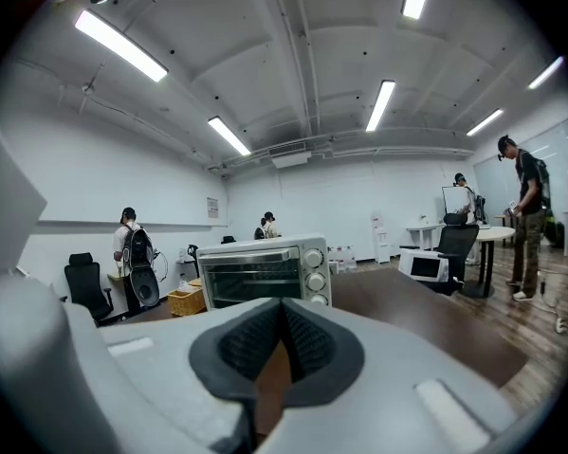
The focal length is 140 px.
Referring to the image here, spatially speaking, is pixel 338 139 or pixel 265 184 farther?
pixel 265 184

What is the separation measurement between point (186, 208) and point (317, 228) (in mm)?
3240

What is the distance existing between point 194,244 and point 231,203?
5.840 feet

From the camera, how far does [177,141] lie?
2.232 meters

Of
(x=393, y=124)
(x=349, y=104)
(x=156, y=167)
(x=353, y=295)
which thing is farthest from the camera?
(x=393, y=124)

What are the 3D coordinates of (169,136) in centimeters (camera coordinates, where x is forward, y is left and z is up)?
(197.1, 211.7, 169.8)

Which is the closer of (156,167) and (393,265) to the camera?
(156,167)

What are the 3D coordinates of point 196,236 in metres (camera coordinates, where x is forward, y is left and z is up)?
(3.147, 2.105, -0.226)

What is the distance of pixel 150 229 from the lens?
2041 millimetres

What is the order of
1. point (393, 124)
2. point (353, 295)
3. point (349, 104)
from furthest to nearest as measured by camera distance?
point (393, 124)
point (349, 104)
point (353, 295)

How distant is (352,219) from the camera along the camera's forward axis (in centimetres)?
353.2

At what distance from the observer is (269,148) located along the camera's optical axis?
3160 millimetres

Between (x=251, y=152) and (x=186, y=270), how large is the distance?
298.3 centimetres

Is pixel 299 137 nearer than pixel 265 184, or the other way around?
pixel 299 137

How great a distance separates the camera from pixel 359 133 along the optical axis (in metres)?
2.985

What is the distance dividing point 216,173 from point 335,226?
3671 millimetres

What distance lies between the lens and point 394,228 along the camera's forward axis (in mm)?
3269

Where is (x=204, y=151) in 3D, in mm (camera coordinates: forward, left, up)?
(2882, 1856, 1782)

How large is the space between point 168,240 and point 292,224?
2.972 metres

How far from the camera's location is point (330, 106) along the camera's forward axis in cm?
250.3

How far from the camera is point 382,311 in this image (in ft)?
1.215

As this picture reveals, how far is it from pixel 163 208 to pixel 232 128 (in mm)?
2154

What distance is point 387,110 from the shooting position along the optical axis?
8.068 feet
